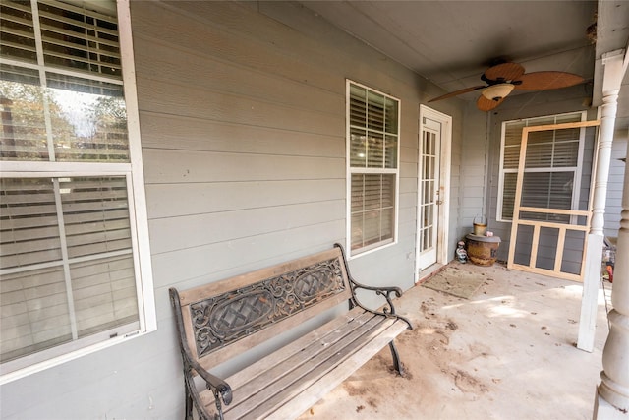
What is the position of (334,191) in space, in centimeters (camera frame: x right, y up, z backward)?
(17, 16, -228)

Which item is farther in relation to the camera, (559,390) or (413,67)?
(413,67)

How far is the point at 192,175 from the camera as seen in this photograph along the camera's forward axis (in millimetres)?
1448

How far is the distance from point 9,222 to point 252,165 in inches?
42.5

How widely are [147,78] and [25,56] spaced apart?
41 cm

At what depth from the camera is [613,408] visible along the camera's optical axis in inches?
39.2

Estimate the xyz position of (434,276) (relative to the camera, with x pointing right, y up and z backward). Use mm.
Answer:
(1740, -966, -3834)

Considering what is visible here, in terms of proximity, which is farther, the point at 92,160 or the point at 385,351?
the point at 385,351

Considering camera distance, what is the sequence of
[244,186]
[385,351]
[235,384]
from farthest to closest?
[385,351] → [244,186] → [235,384]

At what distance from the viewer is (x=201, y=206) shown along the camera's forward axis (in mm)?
1494

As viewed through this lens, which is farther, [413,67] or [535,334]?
[413,67]

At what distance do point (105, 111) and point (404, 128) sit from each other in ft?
8.99

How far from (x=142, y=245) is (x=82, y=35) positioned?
941 mm

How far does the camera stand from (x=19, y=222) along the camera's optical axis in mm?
1041

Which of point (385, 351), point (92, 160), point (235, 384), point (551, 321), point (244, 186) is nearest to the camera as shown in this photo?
point (92, 160)

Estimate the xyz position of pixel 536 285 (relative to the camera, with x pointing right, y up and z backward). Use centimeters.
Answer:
(291, -99, -348)

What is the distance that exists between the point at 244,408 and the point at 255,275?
2.18 feet

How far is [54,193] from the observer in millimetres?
1099

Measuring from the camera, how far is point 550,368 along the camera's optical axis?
79.0 inches

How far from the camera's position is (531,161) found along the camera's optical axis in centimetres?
405

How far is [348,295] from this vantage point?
2.18 metres

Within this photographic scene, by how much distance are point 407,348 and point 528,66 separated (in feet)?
11.0

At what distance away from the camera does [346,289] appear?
2189mm
